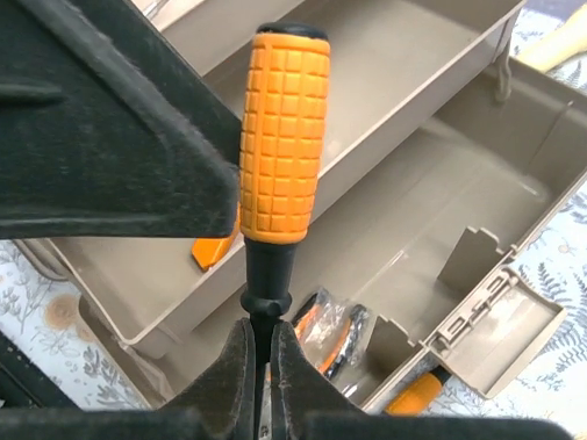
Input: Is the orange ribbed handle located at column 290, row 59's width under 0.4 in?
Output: No.
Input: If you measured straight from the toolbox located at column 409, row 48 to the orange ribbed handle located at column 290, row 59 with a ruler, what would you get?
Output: 32.2 cm.
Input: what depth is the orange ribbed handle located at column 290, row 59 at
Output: 10.7 cm.
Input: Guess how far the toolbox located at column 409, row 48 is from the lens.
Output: 37.6 cm.
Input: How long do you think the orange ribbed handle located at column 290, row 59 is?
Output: 5.3 cm.
